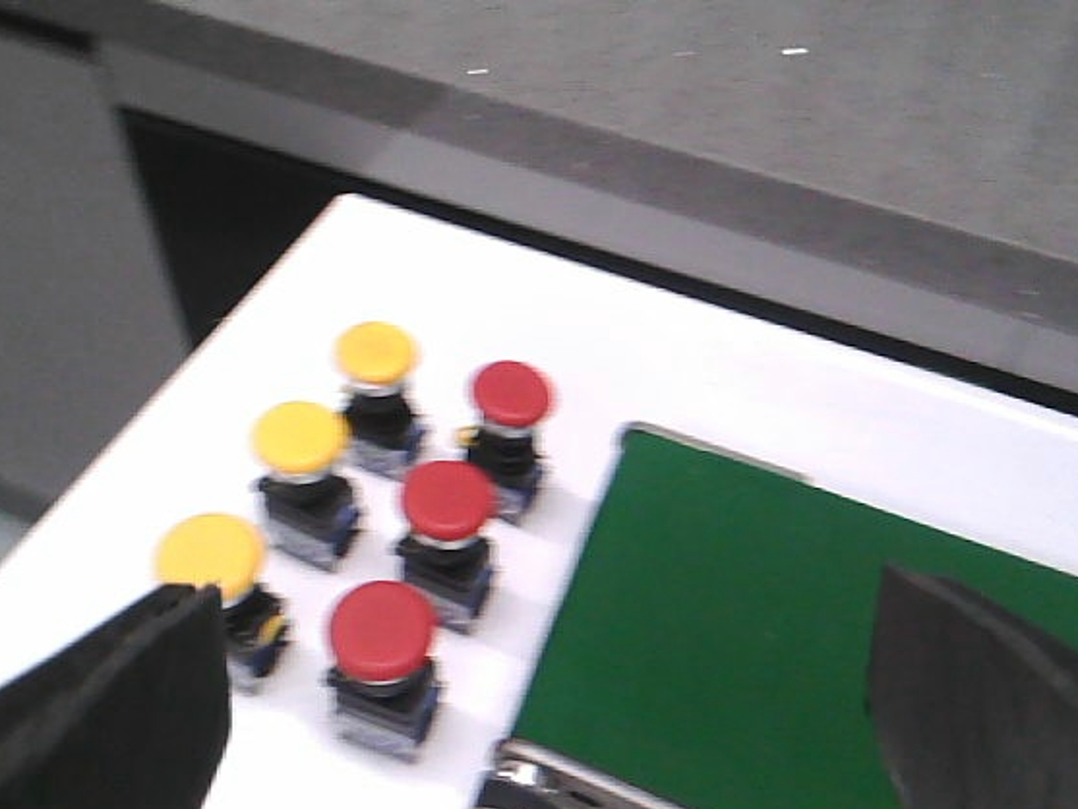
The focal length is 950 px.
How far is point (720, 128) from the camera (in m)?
0.532
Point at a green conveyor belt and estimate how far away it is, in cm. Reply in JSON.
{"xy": [699, 676], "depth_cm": 33.7}
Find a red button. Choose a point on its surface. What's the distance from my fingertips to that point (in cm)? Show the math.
Where the fingertips would meet: at (545, 696), depth ≈ 11.6 cm
Red button: at (382, 628), depth ≈ 33.0 cm
Ahead = object depth − fingertip depth = 33.0 − 11.6 = 21.4 cm
Right of the fingertips ≈ -5.7 cm
Down from the fingertips ≈ 3.7 cm
Distance = √(ahead² + right² + down²) = √(21.4² + (-5.7)² + 3.7²) = 22.5 cm
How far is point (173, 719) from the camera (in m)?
0.097
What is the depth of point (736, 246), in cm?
55.0
